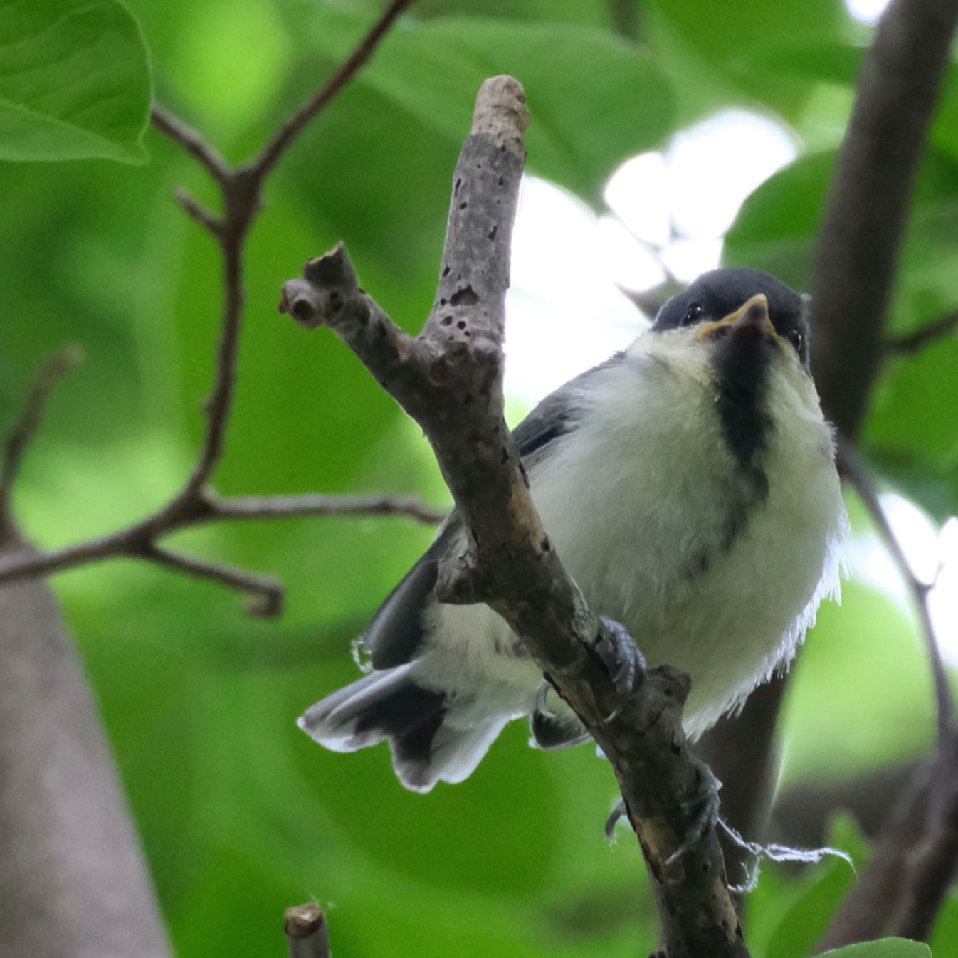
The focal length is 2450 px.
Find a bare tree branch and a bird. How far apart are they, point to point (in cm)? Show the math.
Bare tree branch: at (514, 529), depth: about 25.7 cm
Bird: at (635, 539), depth: about 34.7 cm
Offset in the image plane: about 1.4 cm
Depth offset = 34.7 - 25.7 = 9.0 cm
Distance = sqrt(offset in the image plane^2 + depth offset^2) = sqrt(1.4^2 + 9.0^2) = 9.1 cm
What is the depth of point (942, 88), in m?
0.36
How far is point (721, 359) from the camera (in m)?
0.36
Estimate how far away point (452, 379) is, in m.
0.25
